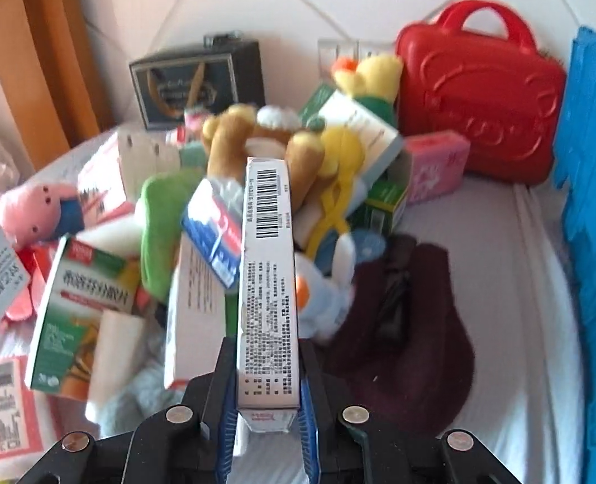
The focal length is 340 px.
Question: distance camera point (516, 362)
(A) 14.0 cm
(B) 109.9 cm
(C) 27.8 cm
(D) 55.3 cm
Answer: C

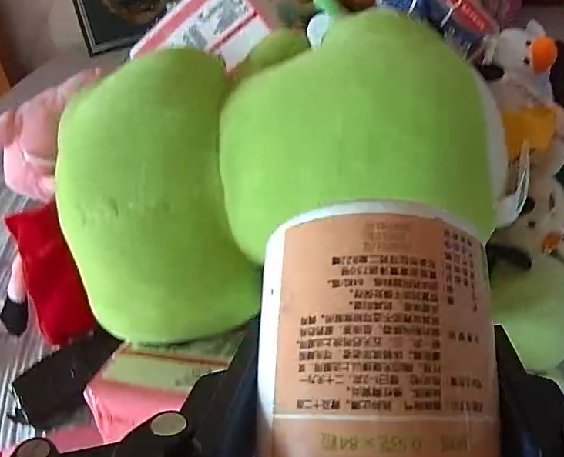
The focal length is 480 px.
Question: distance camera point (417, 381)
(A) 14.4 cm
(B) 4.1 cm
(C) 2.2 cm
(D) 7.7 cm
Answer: D

